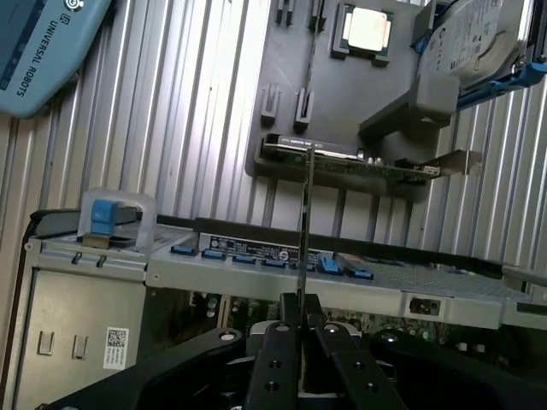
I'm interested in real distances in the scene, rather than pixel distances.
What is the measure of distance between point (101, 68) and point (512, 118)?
1.545 ft

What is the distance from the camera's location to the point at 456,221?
0.39 m

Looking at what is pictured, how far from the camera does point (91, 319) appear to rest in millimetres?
200

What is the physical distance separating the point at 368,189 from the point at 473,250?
0.474ft

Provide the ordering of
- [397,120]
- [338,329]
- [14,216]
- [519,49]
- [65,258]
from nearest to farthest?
[338,329]
[65,258]
[519,49]
[397,120]
[14,216]

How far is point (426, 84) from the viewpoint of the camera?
0.769 feet

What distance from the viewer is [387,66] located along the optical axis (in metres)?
0.37

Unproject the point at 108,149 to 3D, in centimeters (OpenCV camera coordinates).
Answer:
(-17.6, -6.3, 35.9)

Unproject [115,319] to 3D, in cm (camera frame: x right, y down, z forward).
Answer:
(-9.5, 6.6, 20.1)

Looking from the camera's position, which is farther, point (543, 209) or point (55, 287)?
point (543, 209)

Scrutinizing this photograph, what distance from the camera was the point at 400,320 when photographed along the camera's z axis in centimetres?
36.5

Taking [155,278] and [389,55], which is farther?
[389,55]

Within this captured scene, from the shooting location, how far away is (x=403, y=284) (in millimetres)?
229

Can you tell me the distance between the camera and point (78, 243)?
0.668 ft

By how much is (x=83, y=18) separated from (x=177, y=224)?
0.22m

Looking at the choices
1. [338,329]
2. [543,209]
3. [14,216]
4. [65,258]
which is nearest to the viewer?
[338,329]

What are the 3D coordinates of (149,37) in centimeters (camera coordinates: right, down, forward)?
(-13.3, -18.6, 36.1)

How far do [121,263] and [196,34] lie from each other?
278 millimetres

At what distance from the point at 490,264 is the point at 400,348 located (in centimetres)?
31.6

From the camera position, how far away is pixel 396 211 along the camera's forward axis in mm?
384

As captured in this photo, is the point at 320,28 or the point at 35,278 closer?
the point at 35,278

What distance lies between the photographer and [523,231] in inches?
15.51

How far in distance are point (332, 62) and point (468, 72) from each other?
0.14 meters
